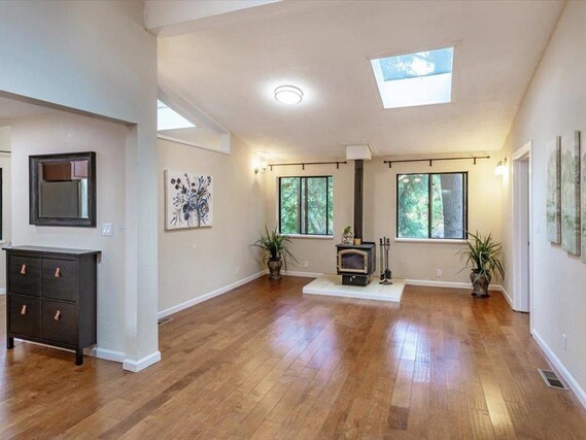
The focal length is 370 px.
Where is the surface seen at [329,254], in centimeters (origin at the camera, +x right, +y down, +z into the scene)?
(71, 67, 719)

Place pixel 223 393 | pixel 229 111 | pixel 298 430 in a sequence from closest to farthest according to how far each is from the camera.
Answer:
pixel 298 430
pixel 223 393
pixel 229 111

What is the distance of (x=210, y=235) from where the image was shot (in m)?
5.57

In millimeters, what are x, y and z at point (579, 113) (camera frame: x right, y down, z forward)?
(2096, -776, 2669)

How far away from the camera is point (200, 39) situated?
3706 mm

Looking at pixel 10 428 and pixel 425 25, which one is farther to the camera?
pixel 425 25

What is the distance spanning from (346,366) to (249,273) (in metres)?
3.90

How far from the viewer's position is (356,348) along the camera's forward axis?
3.56m

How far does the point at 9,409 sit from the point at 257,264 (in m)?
4.90

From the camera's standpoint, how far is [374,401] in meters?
2.58

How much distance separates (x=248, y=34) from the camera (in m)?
3.57

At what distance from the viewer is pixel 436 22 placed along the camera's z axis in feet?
10.5

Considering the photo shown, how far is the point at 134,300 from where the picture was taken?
3129 mm

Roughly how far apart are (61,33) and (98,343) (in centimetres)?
258

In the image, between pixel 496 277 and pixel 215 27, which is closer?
pixel 215 27

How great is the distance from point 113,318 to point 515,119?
528 centimetres

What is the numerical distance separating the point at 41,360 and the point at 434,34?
465 cm

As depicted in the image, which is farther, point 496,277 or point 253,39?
point 496,277

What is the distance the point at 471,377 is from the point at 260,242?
15.8 ft

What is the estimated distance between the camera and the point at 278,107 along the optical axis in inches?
199

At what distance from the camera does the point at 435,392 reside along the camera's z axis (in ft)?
8.90

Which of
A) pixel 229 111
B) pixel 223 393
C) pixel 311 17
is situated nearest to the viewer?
pixel 223 393

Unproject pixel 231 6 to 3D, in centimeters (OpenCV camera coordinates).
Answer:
(-48, -166, 285)
